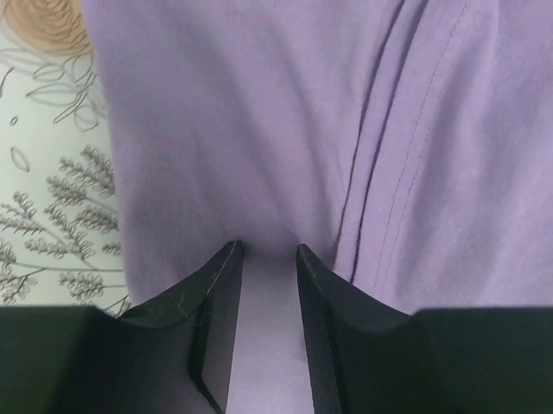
Give me the depth of the spot at (247, 140). (in millimetres) -> 139 millimeters
In this image, which is closer: the spot at (447, 200) or the spot at (355, 52)? -> the spot at (355, 52)
what is distance of the spot at (234, 96) to the camera
(in millimetres) -> 133 millimeters
